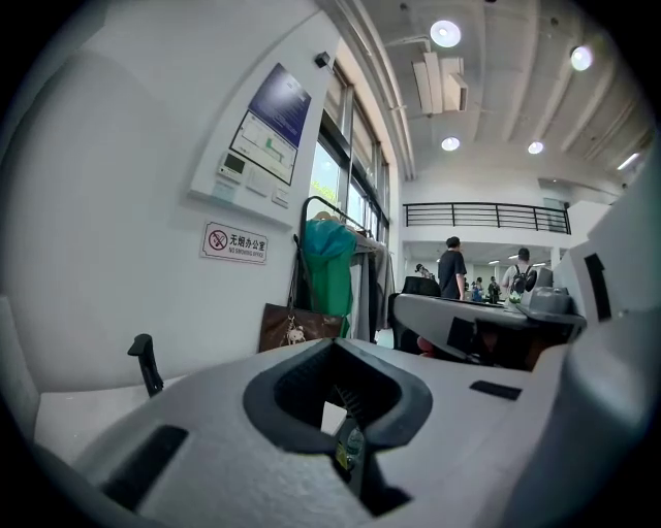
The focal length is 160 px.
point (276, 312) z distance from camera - 60 centimeters
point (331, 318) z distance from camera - 70 centimeters
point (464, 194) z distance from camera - 394 centimeters
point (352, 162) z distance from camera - 189 centimeters
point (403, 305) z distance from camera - 12 centimeters
